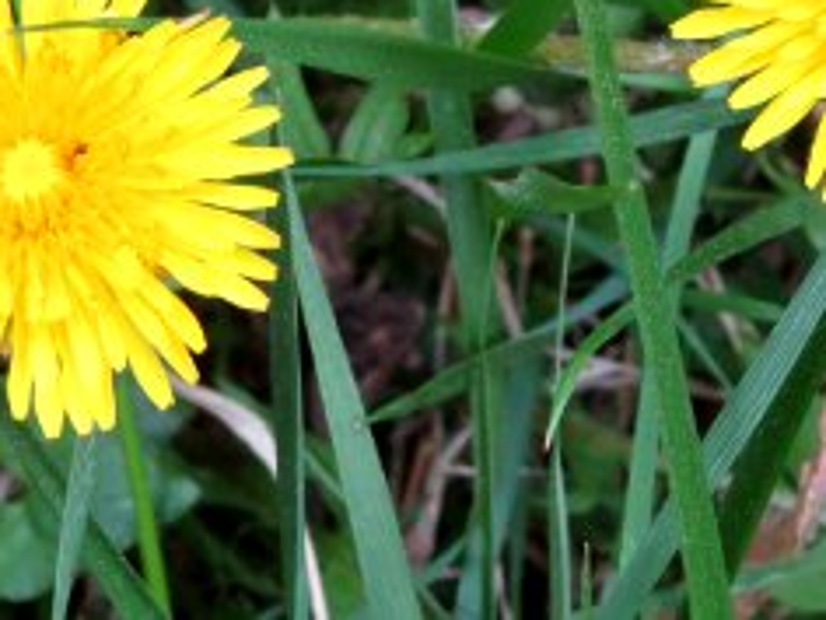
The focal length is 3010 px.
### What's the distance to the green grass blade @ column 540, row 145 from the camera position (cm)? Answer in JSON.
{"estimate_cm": 24.0}

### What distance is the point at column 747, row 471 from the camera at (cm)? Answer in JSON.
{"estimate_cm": 22.1}

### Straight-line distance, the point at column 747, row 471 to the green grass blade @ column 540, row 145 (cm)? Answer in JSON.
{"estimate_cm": 3.3}

